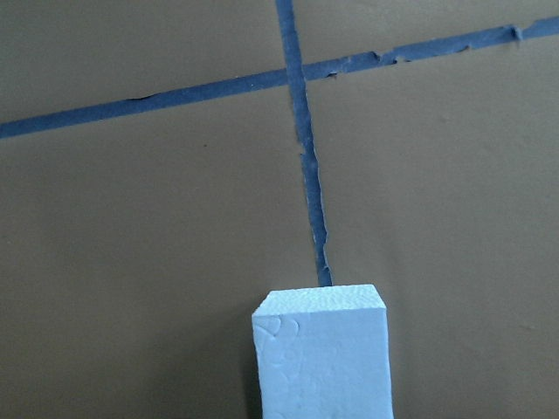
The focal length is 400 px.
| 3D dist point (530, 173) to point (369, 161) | 9.0 cm |
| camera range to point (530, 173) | 22.6 cm |
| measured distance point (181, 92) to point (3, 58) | 12.2 cm |
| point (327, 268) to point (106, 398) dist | 15.9 cm |
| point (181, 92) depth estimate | 24.7 cm |
